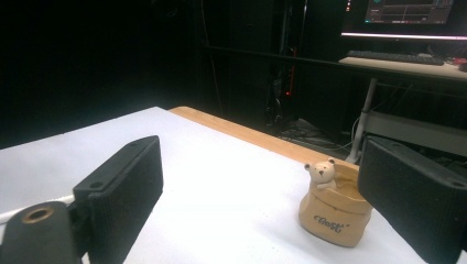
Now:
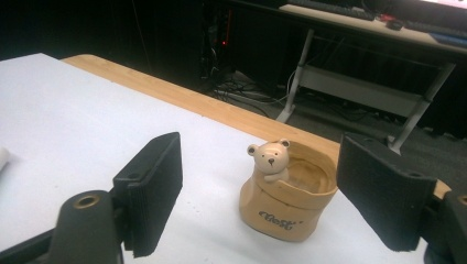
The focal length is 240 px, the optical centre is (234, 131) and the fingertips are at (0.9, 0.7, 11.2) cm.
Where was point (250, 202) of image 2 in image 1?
[307, 209]
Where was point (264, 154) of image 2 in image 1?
[316, 167]
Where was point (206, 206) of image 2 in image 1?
[273, 213]
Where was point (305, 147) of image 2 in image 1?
[352, 170]
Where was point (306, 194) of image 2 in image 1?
[349, 199]
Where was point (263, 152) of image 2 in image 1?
[315, 166]
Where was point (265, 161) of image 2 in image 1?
[317, 172]
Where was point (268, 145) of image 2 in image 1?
[319, 162]
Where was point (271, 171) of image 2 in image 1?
[321, 180]
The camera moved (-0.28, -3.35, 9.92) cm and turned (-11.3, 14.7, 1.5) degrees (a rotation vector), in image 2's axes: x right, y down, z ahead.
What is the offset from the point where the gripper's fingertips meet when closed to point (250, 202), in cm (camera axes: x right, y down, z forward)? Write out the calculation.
Same point in image 1: (307, 209)
Lens distortion: small
Corrected for the turn = (307, 209) rotated by (11.3, -14.7, -1.5) degrees = (243, 156)
Shift in y = 156 - 202 = -46 px
Pixels from centre = 156 - 131 = 25 px
Depth = (focal length * move down - pixels from centre * move ahead) / shift = (240 * (-3.35) - 25 * 9.92) / (-46) = (-804 - 248) / (-46) = -1052 / (-46) = 22.9 cm
Right of the camera = (x - centre x) * depth / focal length = (250 - 234) * 22.9 / 240 = 1.5 cm
Down from the camera = (y - centre y) * depth / focal length = (202 - 131) * 22.9 / 240 = 6.8 cm
From the fingertips = (right, down, depth) - fingertips = (1.5, 6.8, 22.9) - (0.9, 0.7, 11.2) = (0.6, 6.1, 11.7) cm
Between the fingers? no
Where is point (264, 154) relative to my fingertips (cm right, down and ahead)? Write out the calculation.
Same point in image 1: (316, 167)
Lens distortion: small
Corrected for the turn = (316, 167) rotated by (11.3, -14.7, -1.5) degrees = (251, 117)
Shift in y = 117 - 154 = -37 px
Pixels from centre = 117 - 131 = -14 px
Depth = (focal length * move down - pixels from centre * move ahead) / shift = (240 * (-3.35) - (-14) * 9.92) / (-37) = (-804 - (-138.88)) / (-37) = -665.12 / (-37) = 18.0 cm
Right of the camera = (x - centre x) * depth / focal length = (264 - 234) * 18.0 / 240 = 2.2 cm
Down from the camera = (y - centre y) * depth / focal length = (154 - 131) * 18.0 / 240 = 1.7 cm
From the fingertips = (right, down, depth) - fingertips = (2.2, 1.7, 18.0) - (0.9, 0.7, 11.2) = (1.3, 1.0, 6.8) cm
Between the fingers? no
